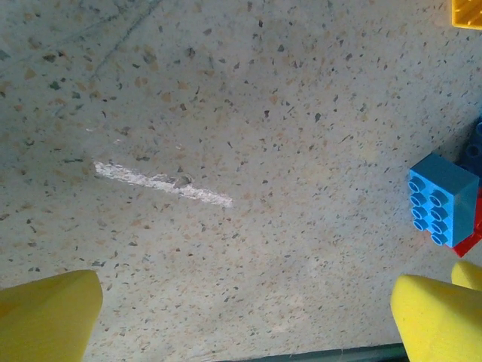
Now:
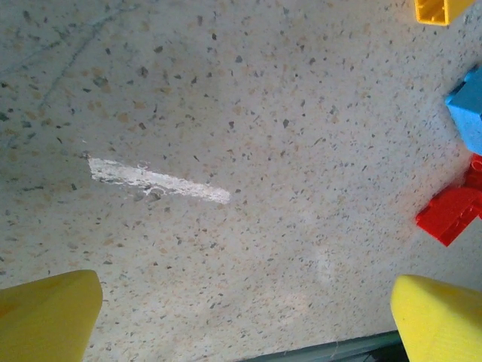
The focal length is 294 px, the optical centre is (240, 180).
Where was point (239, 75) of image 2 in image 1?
[280, 64]
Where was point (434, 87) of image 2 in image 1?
[461, 94]
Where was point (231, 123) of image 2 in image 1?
[266, 112]
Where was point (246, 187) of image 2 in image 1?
[273, 179]
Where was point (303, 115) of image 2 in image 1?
[335, 110]
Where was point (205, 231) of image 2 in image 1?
[229, 220]
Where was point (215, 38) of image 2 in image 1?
[261, 25]
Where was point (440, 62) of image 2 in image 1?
[470, 68]
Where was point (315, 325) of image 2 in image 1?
[323, 329]
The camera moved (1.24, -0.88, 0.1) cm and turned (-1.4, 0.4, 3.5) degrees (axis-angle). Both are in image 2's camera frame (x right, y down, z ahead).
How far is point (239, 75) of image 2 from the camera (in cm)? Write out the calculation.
In image 1: (280, 64)
Lens distortion: small
Corrected for the turn = (280, 64) rotated by (1.4, -0.4, -3.5) degrees = (271, 54)
Shift in x = 271 - 239 = 32 px
Pixels from centre = 271 - 240 = 31 px
Depth = (focal length * move right - pixels from centre * move ahead) / shift = (294 * 1.24 - 31 * 0.1) / 32 = (364.56 - 3.1) / 32 = 361.46 / 32 = 11.3 cm
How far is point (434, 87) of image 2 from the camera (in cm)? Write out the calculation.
In image 1: (461, 94)
Lens distortion: small
Corrected for the turn = (461, 94) rotated by (1.4, -0.4, -3.5) degrees = (454, 73)
Shift in x = 454 - 434 = 20 px
Pixels from centre = 454 - 240 = 214 px
Depth = (focal length * move right - pixels from centre * move ahead) / shift = (294 * 1.24 - 214 * 0.1) / 20 = (364.56 - 21.4) / 20 = 343.16 / 20 = 17.2 cm
